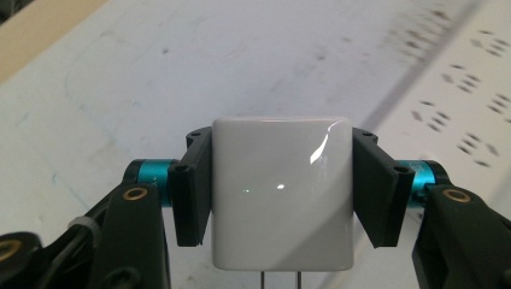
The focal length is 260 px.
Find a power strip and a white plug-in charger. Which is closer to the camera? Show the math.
Power strip: at (446, 125), depth ≈ 19.2 cm
White plug-in charger: at (282, 200), depth ≈ 8.7 cm
Compare the depths: 8.7 < 19.2
Answer: white plug-in charger
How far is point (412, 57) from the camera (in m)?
0.239
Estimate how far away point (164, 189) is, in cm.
8.4
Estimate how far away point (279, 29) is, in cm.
25.4
